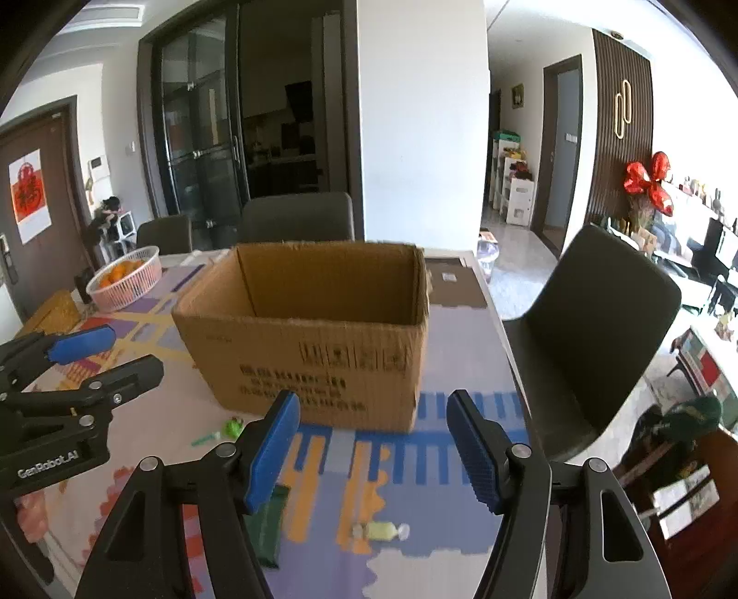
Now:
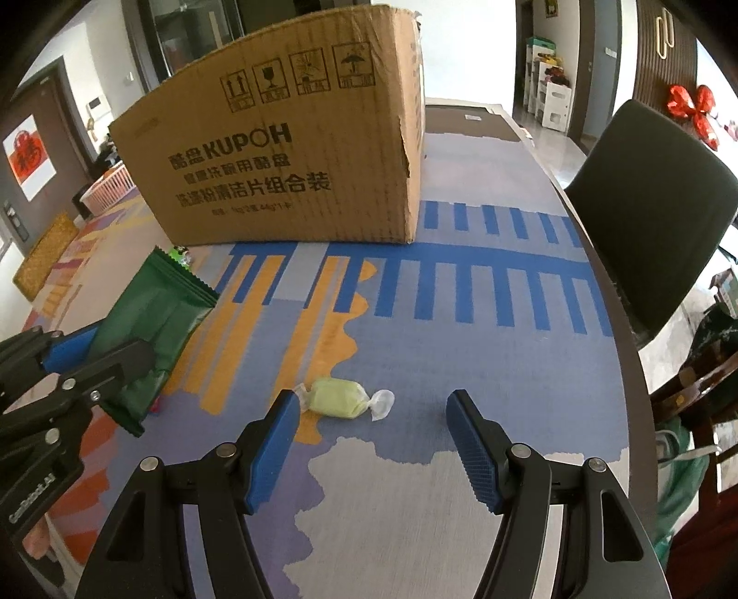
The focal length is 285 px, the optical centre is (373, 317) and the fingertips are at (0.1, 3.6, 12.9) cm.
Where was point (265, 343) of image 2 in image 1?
[326, 500]
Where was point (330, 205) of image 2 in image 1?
[363, 416]
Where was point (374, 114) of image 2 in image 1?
[401, 384]
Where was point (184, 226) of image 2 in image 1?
[239, 401]
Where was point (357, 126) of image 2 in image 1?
[389, 388]
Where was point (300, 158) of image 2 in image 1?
[348, 395]
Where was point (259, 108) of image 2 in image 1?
[325, 367]
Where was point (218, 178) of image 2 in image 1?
[281, 389]
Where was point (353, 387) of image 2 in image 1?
[389, 525]
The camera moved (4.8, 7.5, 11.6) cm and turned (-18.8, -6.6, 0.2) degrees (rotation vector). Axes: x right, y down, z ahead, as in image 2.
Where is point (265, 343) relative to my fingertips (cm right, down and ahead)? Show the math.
Same point in image 1: (326, 500)
Lens distortion: large, but it mostly cancels out here
Corrected for the turn = (326, 500) rotated by (18.8, 6.6, -0.2) degrees = (364, 386)
Disparity in x = 364 - 265 = 99 px
Pixels from centre = 364 - 373 = -9 px
Depth = (focal length * move right - pixels from centre * move ahead) / disparity = (285 * 4.8 - (-9) * 11.6) / 99 = (1368 - (-104.4)) / 99 = 1472.4 / 99 = 14.9 cm
Right of the camera ≈ -5.9 cm
Down from the camera ≈ 1.4 cm
From the fingertips = (right, down, depth) - fingertips = (-5.9, 1.4, 14.9) - (0.1, 3.6, 12.9) = (-6.0, -2.2, 2.0) cm
If I closed now, would that point be between the fingertips? no
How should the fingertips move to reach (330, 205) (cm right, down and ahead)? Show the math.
Same point in image 1: (363, 416)
Lens distortion: too large to triangulate
Depth by eye ≈ 16.5 cm
Right of the camera ≈ -2.6 cm
Down from the camera ≈ -6.9 cm
From the fingertips = (right, down, depth) - fingertips = (-2.6, -6.9, 16.5) - (0.1, 3.6, 12.9) = (-2.7, -10.5, 3.6) cm
If I closed now, would that point be between the fingertips? no
